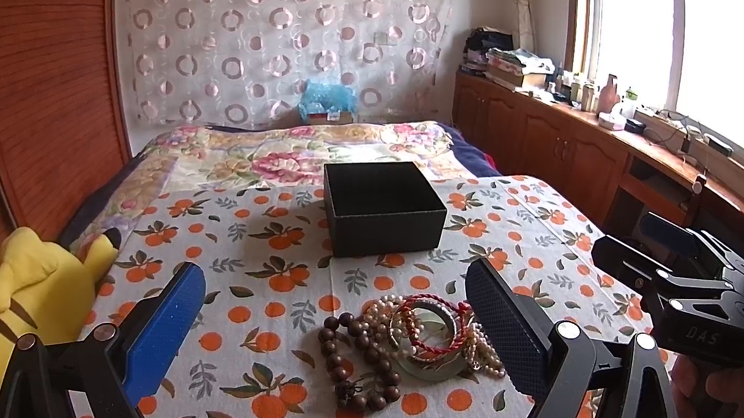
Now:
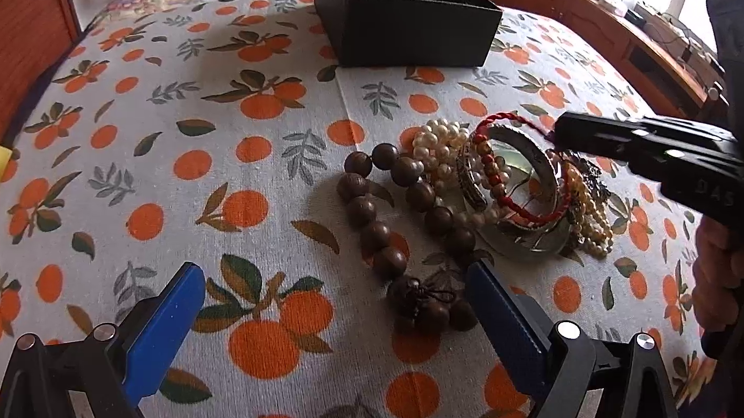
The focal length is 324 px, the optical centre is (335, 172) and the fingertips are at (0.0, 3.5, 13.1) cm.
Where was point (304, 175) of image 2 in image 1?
[301, 327]
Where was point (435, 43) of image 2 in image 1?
[399, 238]
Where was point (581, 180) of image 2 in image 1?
[473, 332]
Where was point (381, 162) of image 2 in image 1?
[343, 323]
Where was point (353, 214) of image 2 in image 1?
[324, 349]
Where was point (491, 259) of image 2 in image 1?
[403, 377]
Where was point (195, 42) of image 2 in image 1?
[240, 227]
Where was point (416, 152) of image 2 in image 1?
[365, 317]
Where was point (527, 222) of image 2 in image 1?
[430, 357]
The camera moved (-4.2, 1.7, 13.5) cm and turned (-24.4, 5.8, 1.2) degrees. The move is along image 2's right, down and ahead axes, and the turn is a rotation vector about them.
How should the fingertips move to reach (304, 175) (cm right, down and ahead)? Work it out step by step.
In image 1: (301, 327)
Lens distortion: too large to triangulate
Estimated depth ≈ 16.2 cm
Right of the camera = (x - centre x) × depth / focal length = (304 - 335) × 16.2 / 324 = -1.6 cm
Down from the camera = (y - centre y) × depth / focal length = (175 - 172) × 16.2 / 324 = 0.1 cm
From the fingertips = (right, down, depth) - fingertips = (-1.6, 0.1, 16.2) - (0.0, 3.5, 13.1) = (-1.6, -3.4, 3.1) cm
Would the fingertips close on that exact spot? no
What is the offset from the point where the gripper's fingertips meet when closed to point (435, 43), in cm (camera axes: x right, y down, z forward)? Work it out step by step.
In image 1: (399, 238)
Lens distortion: too large to triangulate
Estimated depth ≈ 21.9 cm
Right of the camera ≈ 7.5 cm
Down from the camera ≈ -9.6 cm
From the fingertips = (right, down, depth) - fingertips = (7.5, -9.6, 21.9) - (0.0, 3.5, 13.1) = (7.5, -13.1, 8.8) cm
Would the fingertips close on that exact spot? no
